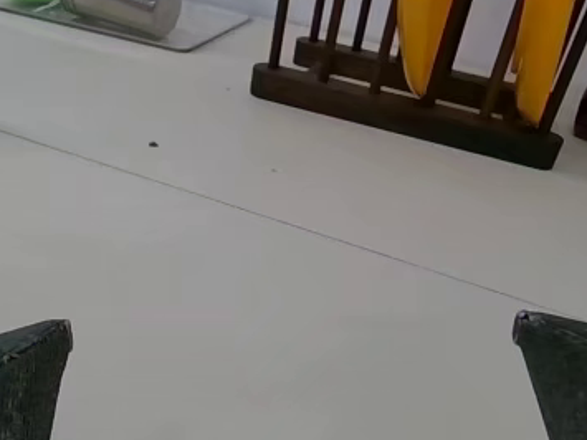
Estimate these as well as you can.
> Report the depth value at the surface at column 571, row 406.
approx. 9.0 centimetres
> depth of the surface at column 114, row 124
approx. 38.6 centimetres
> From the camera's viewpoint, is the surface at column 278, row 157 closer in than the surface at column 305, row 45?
yes
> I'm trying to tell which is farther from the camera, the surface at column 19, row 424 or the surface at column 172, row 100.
the surface at column 172, row 100
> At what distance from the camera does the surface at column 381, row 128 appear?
approx. 45.2 centimetres
